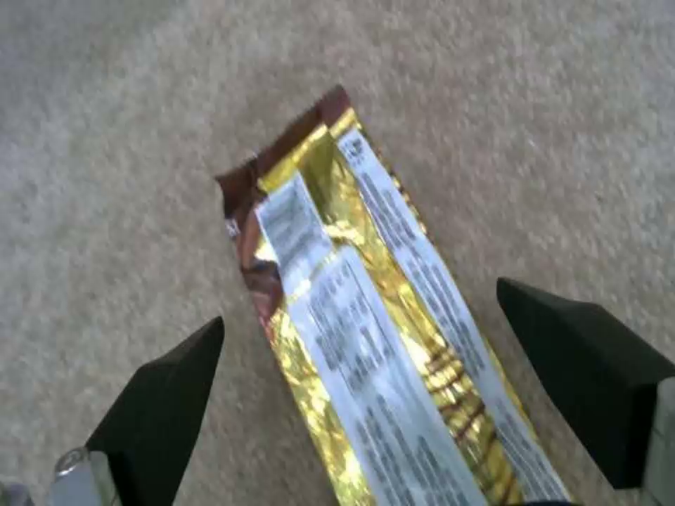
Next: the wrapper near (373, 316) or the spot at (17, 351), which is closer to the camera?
I'd say the wrapper near (373, 316).
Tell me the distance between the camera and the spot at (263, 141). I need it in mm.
It's 171 millimeters away.
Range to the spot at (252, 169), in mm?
It's 156 millimeters away.
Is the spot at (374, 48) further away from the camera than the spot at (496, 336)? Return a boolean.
true
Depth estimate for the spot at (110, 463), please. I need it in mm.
It's about 73 millimeters away.
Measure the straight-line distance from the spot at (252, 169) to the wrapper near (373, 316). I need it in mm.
Roughly 75 millimeters in a straight line.
